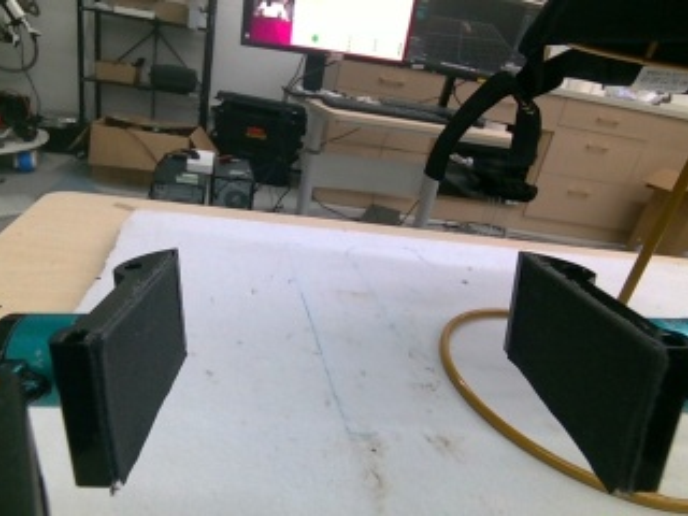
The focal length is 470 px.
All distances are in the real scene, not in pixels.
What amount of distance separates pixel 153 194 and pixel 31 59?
6.230ft

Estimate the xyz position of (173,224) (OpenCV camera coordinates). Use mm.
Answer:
(-143, -28, 379)

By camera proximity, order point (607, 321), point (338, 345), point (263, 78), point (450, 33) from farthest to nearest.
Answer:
point (263, 78)
point (450, 33)
point (338, 345)
point (607, 321)

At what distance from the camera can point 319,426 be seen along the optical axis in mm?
206

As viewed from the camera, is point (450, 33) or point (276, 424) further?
point (450, 33)

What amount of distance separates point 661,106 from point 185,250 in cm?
324.8

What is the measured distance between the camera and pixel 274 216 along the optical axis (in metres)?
0.460

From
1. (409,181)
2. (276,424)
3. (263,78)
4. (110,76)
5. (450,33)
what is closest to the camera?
(276,424)

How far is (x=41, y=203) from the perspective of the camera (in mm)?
409

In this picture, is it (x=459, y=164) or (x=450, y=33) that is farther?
(x=459, y=164)

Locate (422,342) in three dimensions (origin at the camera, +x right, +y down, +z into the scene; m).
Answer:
(0.047, 0.052, 0.289)

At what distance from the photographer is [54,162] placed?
246.3cm

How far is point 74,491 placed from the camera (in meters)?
0.151

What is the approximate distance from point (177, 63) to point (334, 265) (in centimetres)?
299.0

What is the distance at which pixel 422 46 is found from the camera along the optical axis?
183.9cm

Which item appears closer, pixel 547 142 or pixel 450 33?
pixel 450 33

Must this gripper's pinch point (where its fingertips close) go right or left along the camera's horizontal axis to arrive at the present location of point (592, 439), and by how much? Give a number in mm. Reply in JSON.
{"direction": "right", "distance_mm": 43}

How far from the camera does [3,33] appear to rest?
2.104 metres

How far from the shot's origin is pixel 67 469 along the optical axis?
157 mm

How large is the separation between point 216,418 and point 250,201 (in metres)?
1.562

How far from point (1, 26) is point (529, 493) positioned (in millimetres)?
2841

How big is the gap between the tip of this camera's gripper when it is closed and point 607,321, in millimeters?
56

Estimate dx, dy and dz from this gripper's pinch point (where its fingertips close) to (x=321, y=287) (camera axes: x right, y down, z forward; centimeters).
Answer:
(-1.6, 1.3, 21.8)

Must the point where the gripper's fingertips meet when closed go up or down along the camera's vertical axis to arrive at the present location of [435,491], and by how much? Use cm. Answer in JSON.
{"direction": "down", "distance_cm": 8.5}

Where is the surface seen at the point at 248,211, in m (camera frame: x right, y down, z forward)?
(-0.097, -0.046, 0.463)

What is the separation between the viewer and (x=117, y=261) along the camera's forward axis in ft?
0.984
